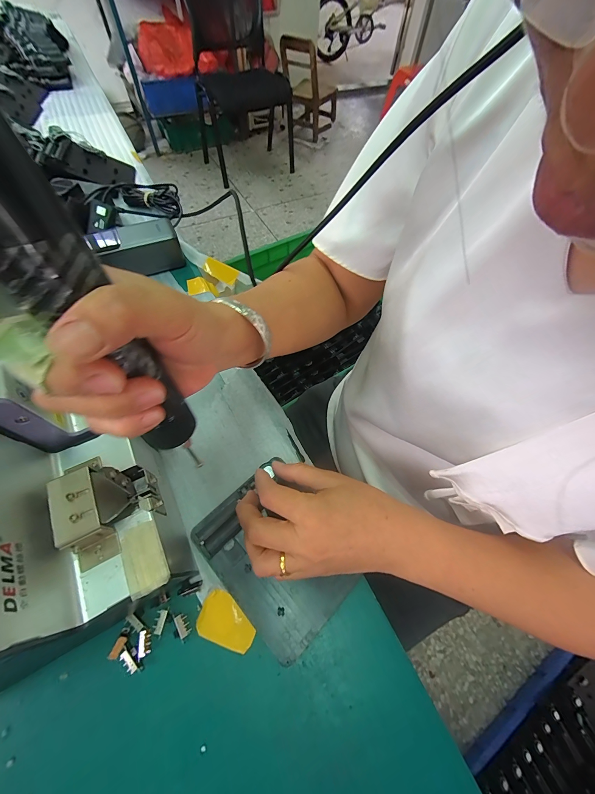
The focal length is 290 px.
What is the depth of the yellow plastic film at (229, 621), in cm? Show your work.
Opposite edges: (200, 609), (255, 634)
True span ≈ 5.0 cm
Span in pixels = sqrt((255 - 200)^2 + (634 - 609)^2) = 60 px
Distance from the camera = focal length * true span / span in pixels = 290 * 5.0 / 60 = 24.2 cm
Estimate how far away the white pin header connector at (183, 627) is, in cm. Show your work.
Opposite edges: (176, 615), (184, 640)
True span ≈ 2.1 cm
Span in pixels = sqrt((184 - 176)^2 + (640 - 615)^2) = 26 px
Distance from the camera = focal length * true span / span in pixels = 290 * 2.1 / 26 = 23.4 cm
